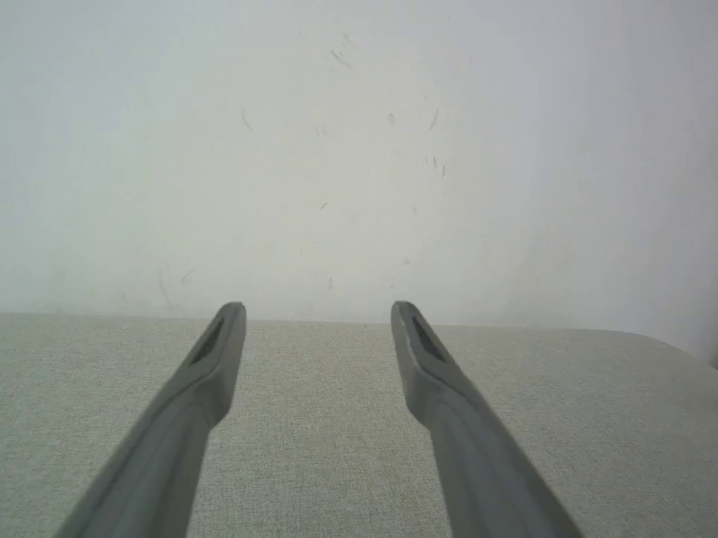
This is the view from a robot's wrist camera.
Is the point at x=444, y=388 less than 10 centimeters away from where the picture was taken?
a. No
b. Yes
b

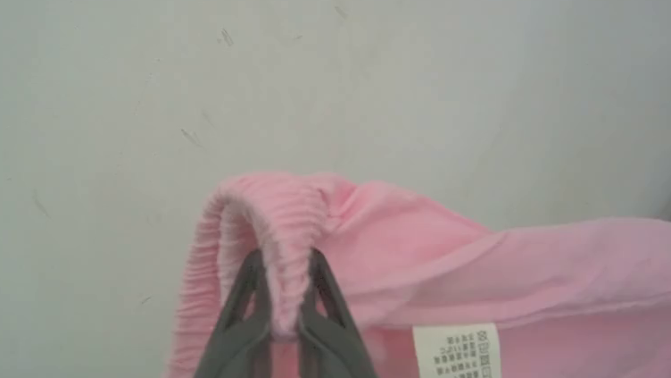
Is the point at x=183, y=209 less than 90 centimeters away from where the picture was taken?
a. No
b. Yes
b

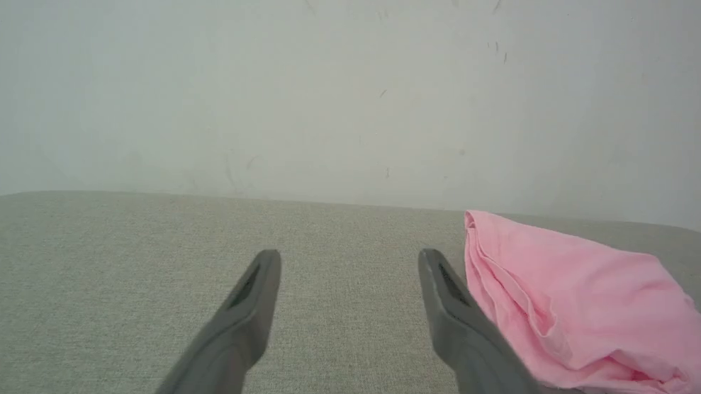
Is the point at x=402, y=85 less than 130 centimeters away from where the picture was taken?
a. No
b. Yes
b

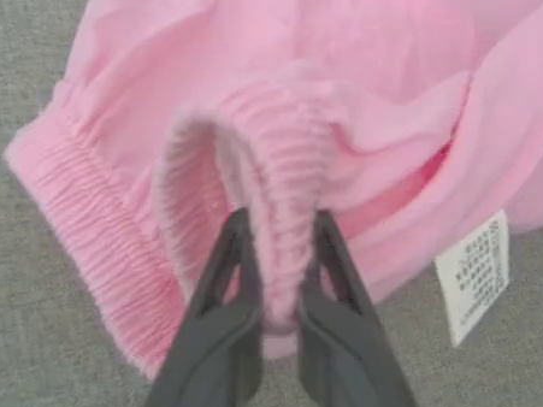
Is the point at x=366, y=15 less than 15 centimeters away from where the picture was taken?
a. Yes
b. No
b

